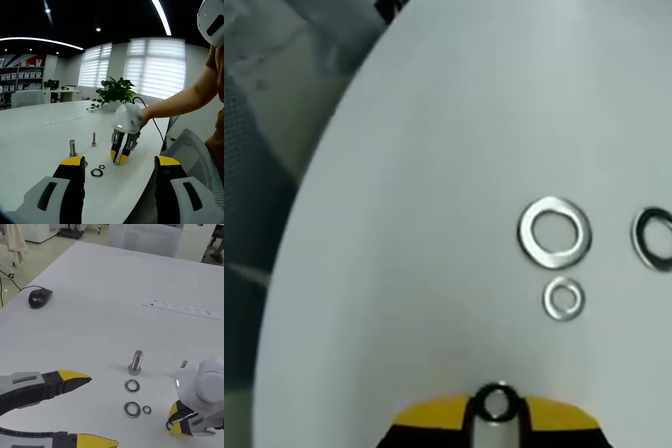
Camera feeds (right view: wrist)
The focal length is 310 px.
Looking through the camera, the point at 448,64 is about 19.4 centimetres away.
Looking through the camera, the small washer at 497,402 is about 11.0 centimetres away.
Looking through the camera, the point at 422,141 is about 16.7 centimetres away.
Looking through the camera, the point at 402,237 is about 14.5 centimetres away.
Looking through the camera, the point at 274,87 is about 18.3 centimetres away.
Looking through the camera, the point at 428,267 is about 13.8 centimetres away.
